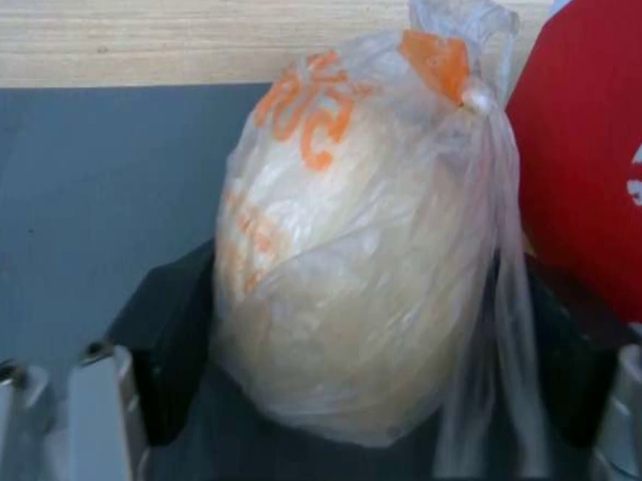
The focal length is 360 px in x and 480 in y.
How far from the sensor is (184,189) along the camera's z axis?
5.53 inches

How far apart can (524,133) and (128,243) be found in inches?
5.91

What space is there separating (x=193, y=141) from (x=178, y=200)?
0.027 metres

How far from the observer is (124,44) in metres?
0.188

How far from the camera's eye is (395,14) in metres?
0.231

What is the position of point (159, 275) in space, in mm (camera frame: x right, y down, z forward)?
(-43, 7, 95)

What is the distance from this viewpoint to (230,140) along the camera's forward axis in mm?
157

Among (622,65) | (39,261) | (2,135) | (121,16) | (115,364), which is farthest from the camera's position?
(121,16)

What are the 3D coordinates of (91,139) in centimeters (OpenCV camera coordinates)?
(-9.7, -3.2, 14.9)

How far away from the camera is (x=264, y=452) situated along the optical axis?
10.0cm

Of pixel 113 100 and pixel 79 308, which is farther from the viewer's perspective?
pixel 113 100

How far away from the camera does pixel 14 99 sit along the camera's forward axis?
157 millimetres

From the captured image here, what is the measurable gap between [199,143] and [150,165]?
21mm

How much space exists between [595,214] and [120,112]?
18.5cm

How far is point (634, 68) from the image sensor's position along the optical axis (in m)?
0.090

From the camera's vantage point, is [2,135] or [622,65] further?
[2,135]

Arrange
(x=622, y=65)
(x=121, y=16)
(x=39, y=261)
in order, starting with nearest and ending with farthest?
(x=622, y=65), (x=39, y=261), (x=121, y=16)

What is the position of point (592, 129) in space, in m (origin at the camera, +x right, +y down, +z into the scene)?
(0.080, -0.025, 0.102)

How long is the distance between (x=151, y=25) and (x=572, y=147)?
0.685ft

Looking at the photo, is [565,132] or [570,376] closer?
[570,376]

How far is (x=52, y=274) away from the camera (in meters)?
0.117

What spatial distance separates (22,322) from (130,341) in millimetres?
60

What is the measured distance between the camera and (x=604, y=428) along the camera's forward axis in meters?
0.078
